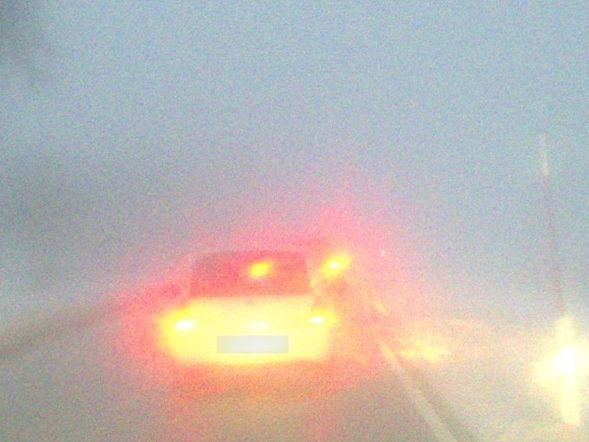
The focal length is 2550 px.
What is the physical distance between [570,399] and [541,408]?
0.22m

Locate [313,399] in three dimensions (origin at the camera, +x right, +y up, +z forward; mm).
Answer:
(179, -1669, 24025)

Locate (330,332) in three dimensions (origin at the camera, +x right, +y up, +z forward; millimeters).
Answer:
(340, -1046, 23923)

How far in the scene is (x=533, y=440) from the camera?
18.9m

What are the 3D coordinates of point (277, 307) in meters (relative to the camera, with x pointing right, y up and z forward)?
(-0.16, -0.81, 24.04)

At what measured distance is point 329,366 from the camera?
23.9 m

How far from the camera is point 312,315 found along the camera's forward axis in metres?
24.0

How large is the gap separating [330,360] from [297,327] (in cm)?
44

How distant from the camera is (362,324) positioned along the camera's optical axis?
79.2 ft

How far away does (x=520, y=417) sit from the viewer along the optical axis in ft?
68.1

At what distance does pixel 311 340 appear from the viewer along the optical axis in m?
24.0

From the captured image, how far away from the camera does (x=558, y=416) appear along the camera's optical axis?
1908cm

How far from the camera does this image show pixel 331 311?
78.8 ft

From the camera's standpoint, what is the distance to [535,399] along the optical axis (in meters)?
18.8
